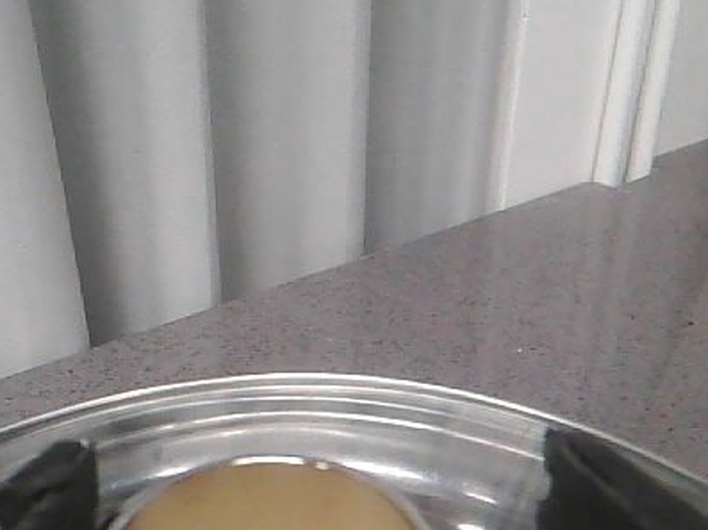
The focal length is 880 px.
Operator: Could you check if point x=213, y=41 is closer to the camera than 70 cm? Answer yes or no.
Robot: Yes.
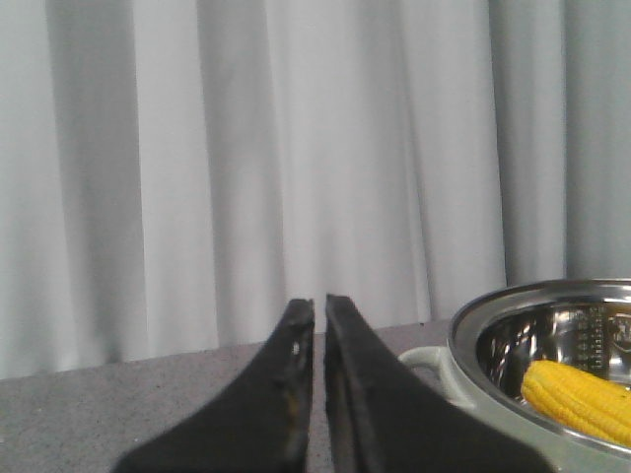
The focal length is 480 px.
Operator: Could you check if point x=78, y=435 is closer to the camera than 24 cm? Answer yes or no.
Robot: No.
